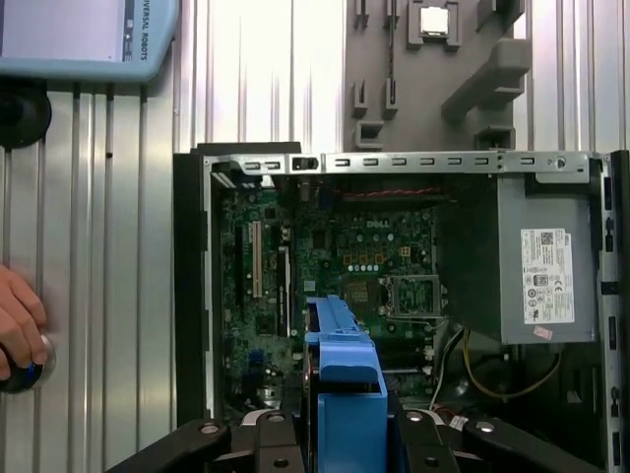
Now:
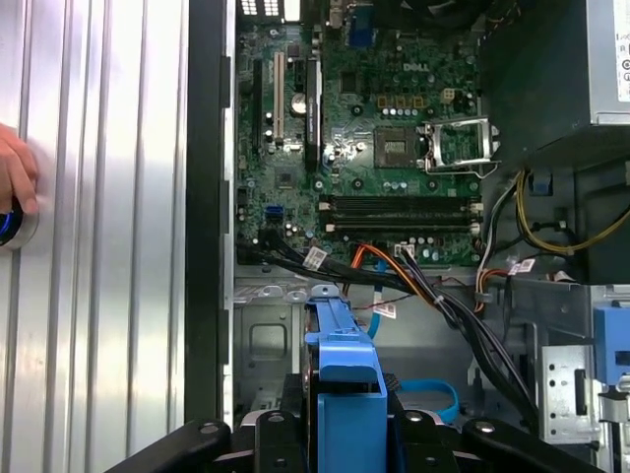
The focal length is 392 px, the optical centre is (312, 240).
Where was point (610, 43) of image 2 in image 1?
[518, 276]
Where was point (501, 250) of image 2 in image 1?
[452, 381]
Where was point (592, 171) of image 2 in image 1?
hidden
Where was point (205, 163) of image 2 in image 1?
[190, 401]
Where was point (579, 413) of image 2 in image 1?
out of view
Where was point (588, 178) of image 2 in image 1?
hidden
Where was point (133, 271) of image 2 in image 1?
[137, 403]
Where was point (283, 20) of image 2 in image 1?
[260, 187]
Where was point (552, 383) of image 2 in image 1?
out of view
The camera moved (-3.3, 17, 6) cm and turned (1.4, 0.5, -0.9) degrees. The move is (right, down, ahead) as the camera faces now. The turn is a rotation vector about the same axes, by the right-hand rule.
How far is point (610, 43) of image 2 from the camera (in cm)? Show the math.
Match in image 1: (518, 276)
Lens distortion: small
With the camera's turn undone = (518, 276) rotated by (-1.4, -0.5, 0.9) degrees = (514, 289)
Disparity in y = 289 − 43 = 246 px
Pixels from centre = 289 − 240 = 49 px
Depth = (focal length × move down − pixels from centre × move ahead) ÷ disparity = (392 × 17 − 49 × 6) ÷ 246 = (6664 − 294) ÷ 246 = 6370 ÷ 246 = 25.9 cm
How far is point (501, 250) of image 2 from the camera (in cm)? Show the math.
Match in image 1: (452, 381)
Lens distortion: small
With the camera's turn undone = (452, 381) rotated by (-1.4, -0.5, 0.9) degrees = (447, 394)
Disparity in y = 394 − 250 = 144 px
Pixels from centre = 394 − 240 = 154 px
Depth = (focal length × move down − pixels from centre × move ahead) ÷ disparity = (392 × 17 − 154 × 6) ÷ 144 = (6664 − 924) ÷ 144 = 5740 ÷ 144 = 39.9 cm
